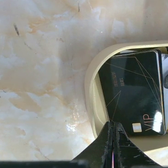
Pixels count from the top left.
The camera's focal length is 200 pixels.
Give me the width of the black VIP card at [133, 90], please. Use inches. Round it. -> My estimate is 2 inches.
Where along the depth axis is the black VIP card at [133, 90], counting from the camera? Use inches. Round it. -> 7 inches or so.
